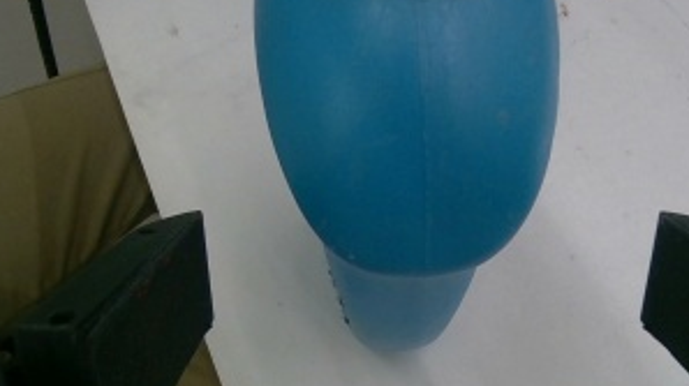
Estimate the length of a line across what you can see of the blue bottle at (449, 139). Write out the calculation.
True size ≈ 4.6 cm
Edges: (273, 139), (551, 139)
Size in the image = 551 - 273 = 278 px
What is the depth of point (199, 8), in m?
0.294
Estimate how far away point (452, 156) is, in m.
0.075
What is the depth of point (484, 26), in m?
0.071
